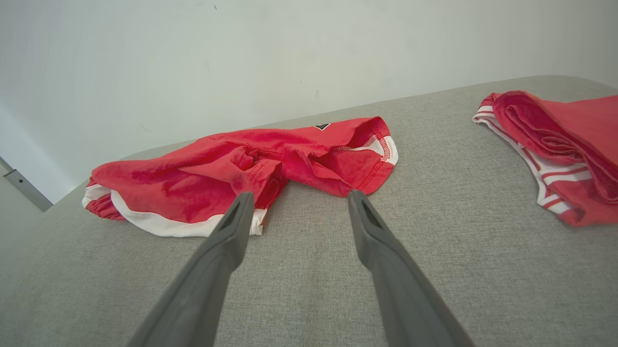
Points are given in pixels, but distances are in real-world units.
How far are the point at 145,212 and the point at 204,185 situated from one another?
73 mm

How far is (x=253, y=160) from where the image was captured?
269 millimetres

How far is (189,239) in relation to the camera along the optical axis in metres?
0.25

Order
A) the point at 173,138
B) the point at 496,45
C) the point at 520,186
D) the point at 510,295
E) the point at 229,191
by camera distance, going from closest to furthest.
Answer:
the point at 510,295, the point at 520,186, the point at 229,191, the point at 496,45, the point at 173,138

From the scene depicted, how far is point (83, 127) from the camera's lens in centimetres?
77.7

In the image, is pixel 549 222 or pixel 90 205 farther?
pixel 90 205

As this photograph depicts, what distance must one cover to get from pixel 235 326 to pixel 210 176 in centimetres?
14.2

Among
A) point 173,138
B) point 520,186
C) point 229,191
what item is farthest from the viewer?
point 173,138

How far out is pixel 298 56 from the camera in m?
0.56

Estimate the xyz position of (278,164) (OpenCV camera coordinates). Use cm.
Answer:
(-3.1, -2.7, 23.8)

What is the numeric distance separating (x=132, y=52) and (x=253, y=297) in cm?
75.0

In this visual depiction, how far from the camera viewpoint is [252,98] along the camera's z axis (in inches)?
25.17

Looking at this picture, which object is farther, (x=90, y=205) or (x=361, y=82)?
(x=361, y=82)

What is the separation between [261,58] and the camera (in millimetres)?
577

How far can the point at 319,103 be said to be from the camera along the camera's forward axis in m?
0.62

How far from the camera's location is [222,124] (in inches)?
27.48

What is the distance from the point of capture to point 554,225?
167 mm

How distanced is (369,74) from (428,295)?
598 millimetres

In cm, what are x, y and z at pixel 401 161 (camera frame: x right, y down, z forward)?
(10.0, -3.2, 25.7)

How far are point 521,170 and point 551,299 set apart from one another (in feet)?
0.39

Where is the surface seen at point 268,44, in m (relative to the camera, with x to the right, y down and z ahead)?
(-0.097, -0.348, 0.557)

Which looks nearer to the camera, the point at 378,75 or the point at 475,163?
the point at 475,163

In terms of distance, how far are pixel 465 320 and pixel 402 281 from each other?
11.7 cm
